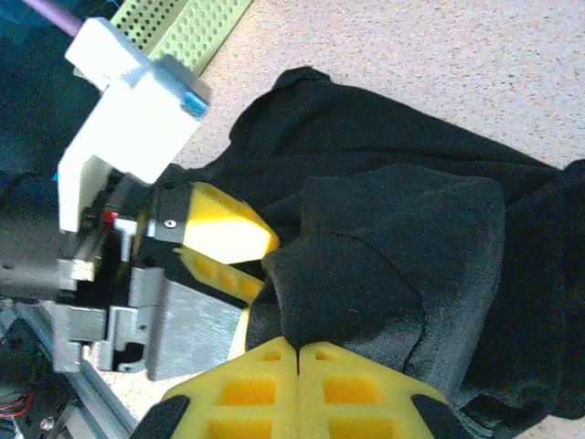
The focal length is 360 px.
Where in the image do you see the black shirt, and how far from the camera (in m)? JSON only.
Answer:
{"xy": [402, 238], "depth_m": 0.130}

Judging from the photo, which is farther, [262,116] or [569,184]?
[262,116]

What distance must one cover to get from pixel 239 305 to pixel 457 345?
81 mm

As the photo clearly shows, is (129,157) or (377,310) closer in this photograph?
(377,310)

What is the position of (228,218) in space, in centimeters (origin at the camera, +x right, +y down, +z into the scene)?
(-3.6, -0.3, 19.9)

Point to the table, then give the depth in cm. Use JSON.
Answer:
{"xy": [411, 64], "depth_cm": 37.9}

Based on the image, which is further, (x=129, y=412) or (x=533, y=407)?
(x=129, y=412)

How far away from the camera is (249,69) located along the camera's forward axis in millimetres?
510

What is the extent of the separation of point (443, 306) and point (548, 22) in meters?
0.354

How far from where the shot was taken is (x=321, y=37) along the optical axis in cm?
46.5

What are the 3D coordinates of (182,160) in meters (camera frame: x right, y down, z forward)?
(-0.154, -0.087, 0.493)

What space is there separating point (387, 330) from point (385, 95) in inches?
13.05

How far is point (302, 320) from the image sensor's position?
0.303 ft

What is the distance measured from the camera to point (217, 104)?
0.510 m

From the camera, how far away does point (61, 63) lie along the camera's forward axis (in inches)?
24.85

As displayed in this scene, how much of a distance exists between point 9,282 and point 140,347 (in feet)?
0.197

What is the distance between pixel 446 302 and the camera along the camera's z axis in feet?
0.377

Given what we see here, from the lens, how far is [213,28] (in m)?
0.547

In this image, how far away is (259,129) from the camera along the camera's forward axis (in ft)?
1.347
